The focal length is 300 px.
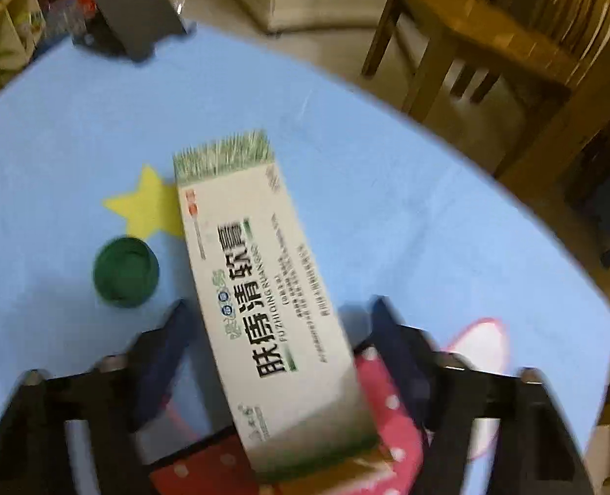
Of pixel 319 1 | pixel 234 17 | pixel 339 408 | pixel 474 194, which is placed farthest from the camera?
pixel 234 17

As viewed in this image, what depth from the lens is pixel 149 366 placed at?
7.4 centimetres

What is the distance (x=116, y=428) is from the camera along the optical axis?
5.0 centimetres

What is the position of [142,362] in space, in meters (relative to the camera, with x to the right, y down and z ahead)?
(-0.046, 0.035, 0.073)

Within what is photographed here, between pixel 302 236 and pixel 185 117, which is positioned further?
pixel 185 117

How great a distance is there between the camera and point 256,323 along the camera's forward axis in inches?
3.85

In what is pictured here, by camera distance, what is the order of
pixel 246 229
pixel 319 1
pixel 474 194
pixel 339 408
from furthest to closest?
pixel 319 1
pixel 474 194
pixel 246 229
pixel 339 408

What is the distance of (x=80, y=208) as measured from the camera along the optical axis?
0.131 meters

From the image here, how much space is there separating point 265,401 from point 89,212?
5.14 inches

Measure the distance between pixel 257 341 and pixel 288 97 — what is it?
0.152 metres

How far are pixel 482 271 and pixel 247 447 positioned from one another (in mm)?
141

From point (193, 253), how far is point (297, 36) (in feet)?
3.951

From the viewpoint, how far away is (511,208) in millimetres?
163

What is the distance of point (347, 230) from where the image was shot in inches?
5.65

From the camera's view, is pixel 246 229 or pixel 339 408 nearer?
pixel 339 408

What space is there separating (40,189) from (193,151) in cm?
11.5

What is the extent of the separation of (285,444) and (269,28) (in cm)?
125.6

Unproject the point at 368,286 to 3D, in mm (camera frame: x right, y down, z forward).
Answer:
(29, 18, 134)

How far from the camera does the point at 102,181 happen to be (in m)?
0.139

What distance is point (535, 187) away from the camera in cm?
55.7

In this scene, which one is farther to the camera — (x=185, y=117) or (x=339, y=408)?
(x=185, y=117)

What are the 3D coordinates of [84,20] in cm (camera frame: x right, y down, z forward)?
(-24.1, -25.1, 19.2)

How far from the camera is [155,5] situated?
18.1 cm
